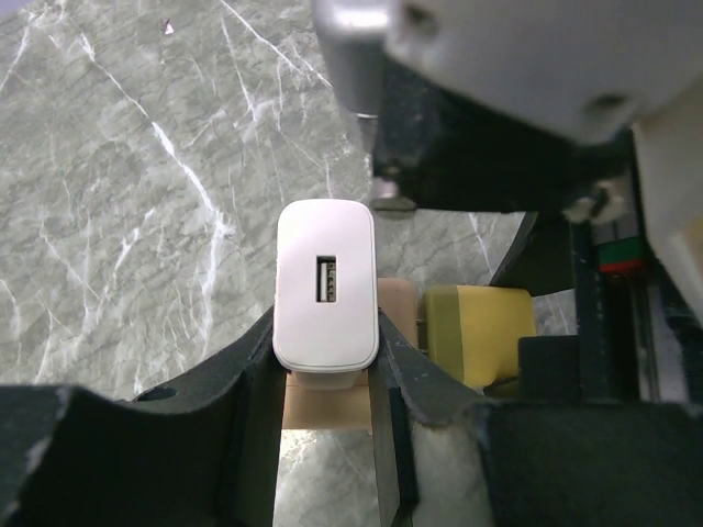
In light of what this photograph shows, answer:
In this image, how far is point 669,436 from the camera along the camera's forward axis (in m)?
0.03

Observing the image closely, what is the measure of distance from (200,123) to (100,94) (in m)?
0.08

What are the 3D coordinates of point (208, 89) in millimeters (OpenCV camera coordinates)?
(-96, -120, 289)

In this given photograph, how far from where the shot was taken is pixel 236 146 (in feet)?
0.89

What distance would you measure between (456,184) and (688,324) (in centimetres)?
4.8

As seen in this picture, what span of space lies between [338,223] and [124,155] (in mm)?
221

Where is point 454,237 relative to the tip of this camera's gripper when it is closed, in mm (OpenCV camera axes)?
(64, -34, 90)

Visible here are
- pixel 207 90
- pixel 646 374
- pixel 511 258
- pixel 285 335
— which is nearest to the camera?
pixel 646 374

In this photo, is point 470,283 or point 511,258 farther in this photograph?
point 470,283

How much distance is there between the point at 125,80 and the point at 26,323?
17.4 centimetres

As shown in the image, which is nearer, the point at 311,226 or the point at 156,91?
the point at 311,226

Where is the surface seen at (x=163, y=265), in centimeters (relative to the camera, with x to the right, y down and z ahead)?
(-10.6, -0.1, 24.4)

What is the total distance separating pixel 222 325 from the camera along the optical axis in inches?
9.02

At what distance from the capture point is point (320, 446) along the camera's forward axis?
205mm

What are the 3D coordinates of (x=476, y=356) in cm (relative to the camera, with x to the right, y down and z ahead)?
(5.0, 3.6, 17.0)

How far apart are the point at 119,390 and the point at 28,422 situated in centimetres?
21.7

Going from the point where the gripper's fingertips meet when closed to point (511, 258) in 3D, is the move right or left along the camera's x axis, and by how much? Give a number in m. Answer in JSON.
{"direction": "right", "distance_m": 0.067}

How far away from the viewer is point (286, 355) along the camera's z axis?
101 mm

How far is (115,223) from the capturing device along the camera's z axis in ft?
0.84

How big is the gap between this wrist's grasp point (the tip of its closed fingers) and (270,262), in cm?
10.1

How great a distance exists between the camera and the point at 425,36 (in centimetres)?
3.6

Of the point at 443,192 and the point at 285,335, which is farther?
the point at 285,335

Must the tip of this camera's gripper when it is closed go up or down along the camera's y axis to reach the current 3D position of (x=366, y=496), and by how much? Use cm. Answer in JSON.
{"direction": "down", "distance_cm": 1.8}

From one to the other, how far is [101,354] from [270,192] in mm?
128

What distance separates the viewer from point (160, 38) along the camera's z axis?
0.31m

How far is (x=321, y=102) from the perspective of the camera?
0.916 ft

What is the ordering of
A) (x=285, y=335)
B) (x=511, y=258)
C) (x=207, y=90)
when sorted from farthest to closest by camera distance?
(x=207, y=90)
(x=511, y=258)
(x=285, y=335)
